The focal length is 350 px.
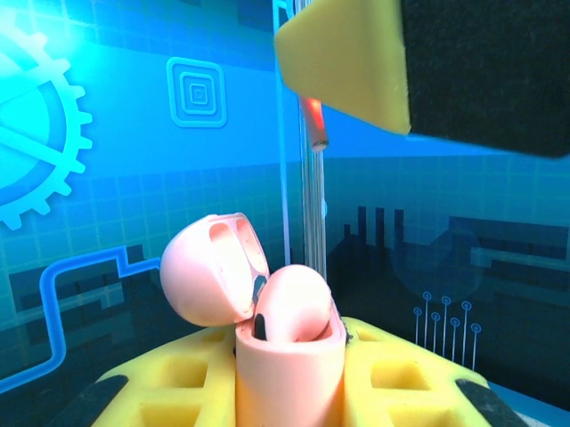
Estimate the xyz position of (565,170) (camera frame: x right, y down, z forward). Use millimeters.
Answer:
(417, -64, 510)

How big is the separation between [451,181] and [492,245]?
0.428 feet

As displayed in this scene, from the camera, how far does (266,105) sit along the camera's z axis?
2.379 ft

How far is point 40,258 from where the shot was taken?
0.460 m

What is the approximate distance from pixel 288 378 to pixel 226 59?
0.674 meters

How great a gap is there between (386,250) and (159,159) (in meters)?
0.484

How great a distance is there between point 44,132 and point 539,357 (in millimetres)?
829

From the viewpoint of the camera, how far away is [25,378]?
458 mm

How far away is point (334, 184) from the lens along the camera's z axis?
2.622 feet

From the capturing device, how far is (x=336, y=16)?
0.069m

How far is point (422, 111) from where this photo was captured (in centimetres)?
7.0

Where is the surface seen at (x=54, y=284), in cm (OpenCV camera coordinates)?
(-31.8, 9.9, 47.4)

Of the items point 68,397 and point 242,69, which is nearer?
point 68,397

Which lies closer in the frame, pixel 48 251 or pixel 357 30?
pixel 357 30

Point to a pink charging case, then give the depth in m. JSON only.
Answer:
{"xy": [289, 378], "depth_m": 0.061}

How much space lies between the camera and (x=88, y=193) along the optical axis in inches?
19.57

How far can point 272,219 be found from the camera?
0.767 m

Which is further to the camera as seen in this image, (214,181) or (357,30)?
(214,181)
